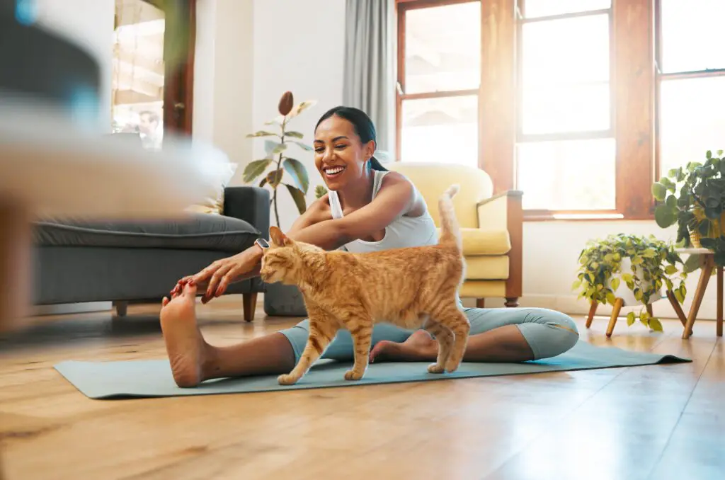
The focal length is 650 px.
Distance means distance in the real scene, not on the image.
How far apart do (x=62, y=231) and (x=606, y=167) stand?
352 centimetres

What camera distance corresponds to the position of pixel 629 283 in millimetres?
2939

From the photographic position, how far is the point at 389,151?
486 cm

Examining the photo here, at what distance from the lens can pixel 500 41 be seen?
4707 millimetres

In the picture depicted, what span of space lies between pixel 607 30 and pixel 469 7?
102 cm

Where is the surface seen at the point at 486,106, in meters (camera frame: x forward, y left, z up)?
(4.75, -0.90, 0.97)

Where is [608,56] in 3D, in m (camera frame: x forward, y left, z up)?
(4.53, -1.71, 1.27)

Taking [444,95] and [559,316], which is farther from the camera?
[444,95]

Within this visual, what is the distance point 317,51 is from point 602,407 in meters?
4.49

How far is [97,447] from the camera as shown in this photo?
37.2 inches

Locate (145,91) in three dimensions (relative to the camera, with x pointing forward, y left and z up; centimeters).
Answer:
(208, 69, 47)

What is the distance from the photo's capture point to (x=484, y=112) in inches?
187

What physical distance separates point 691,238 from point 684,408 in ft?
6.59

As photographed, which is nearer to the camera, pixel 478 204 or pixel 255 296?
pixel 255 296

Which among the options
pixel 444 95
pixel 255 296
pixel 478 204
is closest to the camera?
pixel 255 296

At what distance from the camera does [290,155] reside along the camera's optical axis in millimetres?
5211

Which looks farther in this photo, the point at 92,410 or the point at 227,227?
the point at 227,227

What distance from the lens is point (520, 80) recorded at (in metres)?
4.73

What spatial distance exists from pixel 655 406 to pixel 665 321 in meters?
2.76

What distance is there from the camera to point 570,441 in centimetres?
100

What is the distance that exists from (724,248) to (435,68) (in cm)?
277

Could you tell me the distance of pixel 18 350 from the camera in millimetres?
2172

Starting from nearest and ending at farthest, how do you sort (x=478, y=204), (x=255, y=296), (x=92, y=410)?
(x=92, y=410) → (x=255, y=296) → (x=478, y=204)
